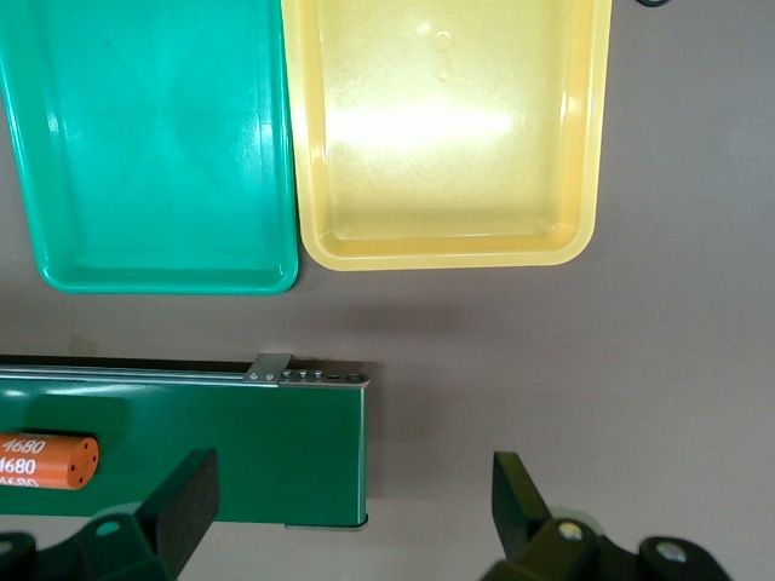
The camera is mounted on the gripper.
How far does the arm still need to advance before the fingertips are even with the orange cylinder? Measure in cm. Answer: 24.3 cm
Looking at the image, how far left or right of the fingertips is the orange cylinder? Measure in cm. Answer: Left: 30.4 cm
